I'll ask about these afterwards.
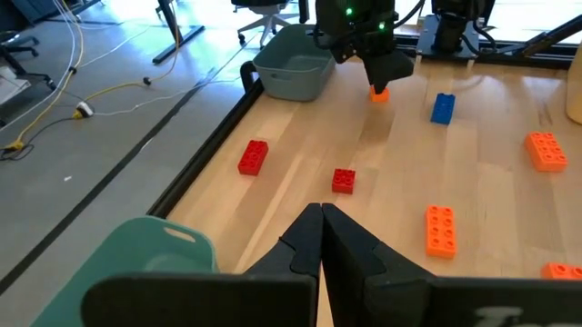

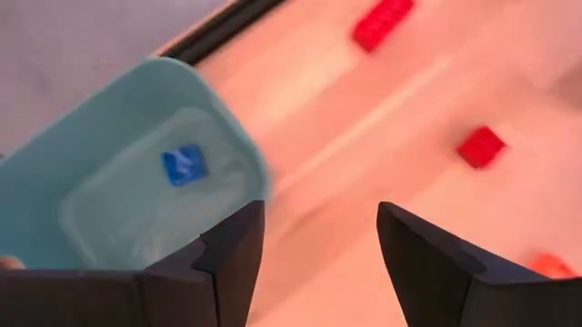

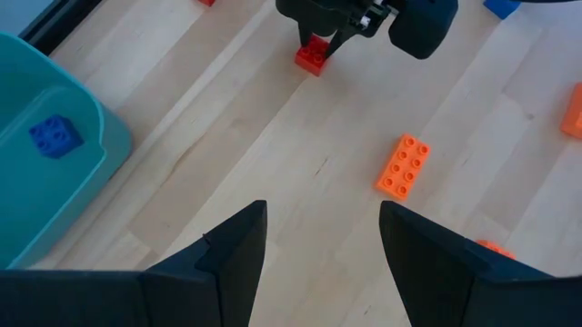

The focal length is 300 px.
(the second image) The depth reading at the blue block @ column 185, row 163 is 0.3 m.
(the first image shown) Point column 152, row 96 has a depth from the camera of 2.6 m.
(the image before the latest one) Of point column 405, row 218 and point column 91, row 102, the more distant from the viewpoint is point column 91, row 102.
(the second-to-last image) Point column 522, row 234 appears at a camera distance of 0.3 m.
